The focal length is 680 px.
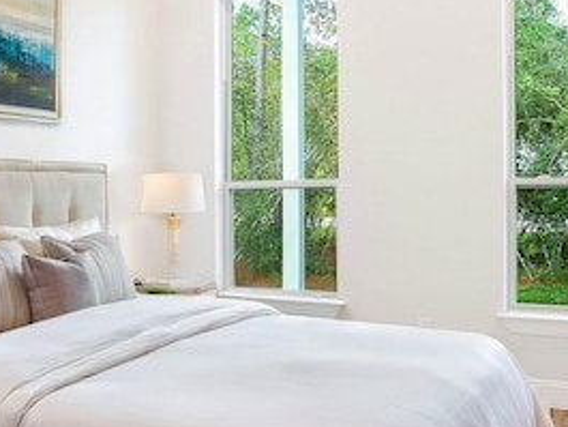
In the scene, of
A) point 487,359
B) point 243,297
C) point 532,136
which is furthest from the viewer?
point 243,297

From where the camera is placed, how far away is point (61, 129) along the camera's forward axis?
148 inches

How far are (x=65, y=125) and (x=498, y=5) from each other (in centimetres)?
246

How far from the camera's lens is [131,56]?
4321mm

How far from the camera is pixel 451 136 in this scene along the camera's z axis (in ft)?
12.3

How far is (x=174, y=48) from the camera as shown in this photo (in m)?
4.53

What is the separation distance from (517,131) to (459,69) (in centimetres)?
47

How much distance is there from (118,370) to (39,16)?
7.52 ft

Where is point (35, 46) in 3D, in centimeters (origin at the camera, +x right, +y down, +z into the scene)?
(-131, -88, 355)

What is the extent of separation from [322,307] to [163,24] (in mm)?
2157

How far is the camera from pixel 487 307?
3.70 meters

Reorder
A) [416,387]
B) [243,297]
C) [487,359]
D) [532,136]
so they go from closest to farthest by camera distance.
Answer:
[416,387]
[487,359]
[532,136]
[243,297]

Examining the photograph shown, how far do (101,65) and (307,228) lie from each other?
1.61 metres

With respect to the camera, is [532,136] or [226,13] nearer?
[532,136]

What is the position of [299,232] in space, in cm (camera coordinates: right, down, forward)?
(9, 12, 437)

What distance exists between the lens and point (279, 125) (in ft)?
14.5

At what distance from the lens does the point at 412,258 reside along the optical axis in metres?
3.88

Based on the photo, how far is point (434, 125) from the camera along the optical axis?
3781mm

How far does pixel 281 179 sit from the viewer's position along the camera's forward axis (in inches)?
173

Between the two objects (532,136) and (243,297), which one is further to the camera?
(243,297)

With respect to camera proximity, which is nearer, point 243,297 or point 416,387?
point 416,387

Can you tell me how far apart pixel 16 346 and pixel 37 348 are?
84mm

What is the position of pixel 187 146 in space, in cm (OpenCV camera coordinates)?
(-64, -45, 450)
